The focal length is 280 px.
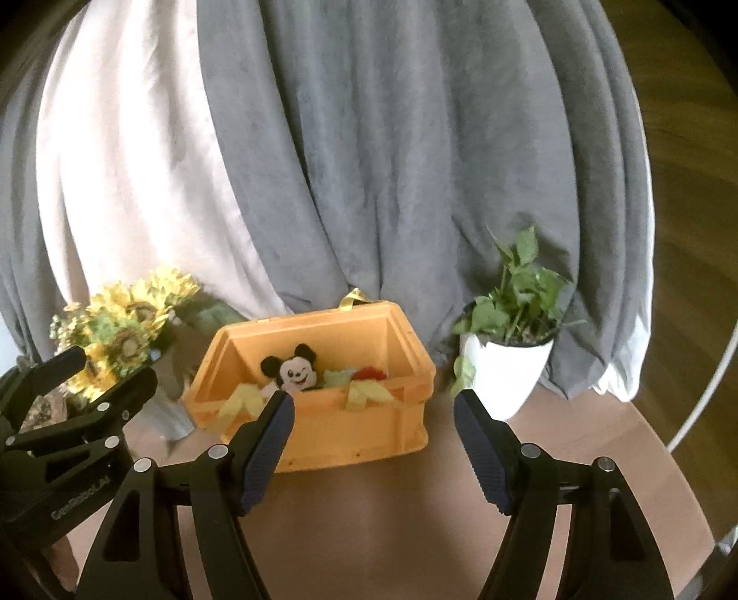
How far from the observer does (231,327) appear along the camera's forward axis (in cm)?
41.0

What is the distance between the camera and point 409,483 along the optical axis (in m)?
0.320

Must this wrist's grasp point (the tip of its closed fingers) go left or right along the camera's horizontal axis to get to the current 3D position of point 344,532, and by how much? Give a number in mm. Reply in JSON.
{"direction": "left", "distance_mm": 35}

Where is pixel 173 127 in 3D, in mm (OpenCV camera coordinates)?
(-297, -283, 271)

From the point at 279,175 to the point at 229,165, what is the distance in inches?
4.90

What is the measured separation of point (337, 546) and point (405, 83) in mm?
546

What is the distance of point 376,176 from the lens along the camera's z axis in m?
0.389

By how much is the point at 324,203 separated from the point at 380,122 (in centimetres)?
15.2

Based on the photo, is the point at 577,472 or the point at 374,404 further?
the point at 374,404

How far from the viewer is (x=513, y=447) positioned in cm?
7.3

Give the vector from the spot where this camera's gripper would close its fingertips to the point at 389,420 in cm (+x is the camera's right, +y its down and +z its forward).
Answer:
(1.8, 8.7, 19.8)

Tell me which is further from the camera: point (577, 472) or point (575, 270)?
point (575, 270)

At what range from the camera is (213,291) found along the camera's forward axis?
16.40 inches

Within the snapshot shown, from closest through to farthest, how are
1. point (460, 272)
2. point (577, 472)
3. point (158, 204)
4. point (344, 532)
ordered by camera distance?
point (577, 472), point (344, 532), point (158, 204), point (460, 272)

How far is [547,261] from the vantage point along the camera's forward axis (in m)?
0.375

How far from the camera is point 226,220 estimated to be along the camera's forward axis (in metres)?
0.408

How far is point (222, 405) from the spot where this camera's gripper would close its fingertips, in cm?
21.8

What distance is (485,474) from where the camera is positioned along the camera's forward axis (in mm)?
74

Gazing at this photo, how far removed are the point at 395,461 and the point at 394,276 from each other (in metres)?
0.265

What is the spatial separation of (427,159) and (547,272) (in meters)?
0.203

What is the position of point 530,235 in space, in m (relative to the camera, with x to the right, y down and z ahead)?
(0.217, -0.114, 0.339)

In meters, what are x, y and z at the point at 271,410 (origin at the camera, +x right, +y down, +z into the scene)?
(-0.037, 0.033, 0.094)

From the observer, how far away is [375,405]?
30.7 centimetres

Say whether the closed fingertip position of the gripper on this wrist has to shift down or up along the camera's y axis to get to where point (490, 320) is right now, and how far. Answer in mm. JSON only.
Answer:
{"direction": "up", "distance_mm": 33}

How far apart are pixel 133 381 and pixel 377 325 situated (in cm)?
37.1

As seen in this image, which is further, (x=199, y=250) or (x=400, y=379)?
(x=199, y=250)

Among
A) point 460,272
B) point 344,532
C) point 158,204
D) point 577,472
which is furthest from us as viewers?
point 460,272
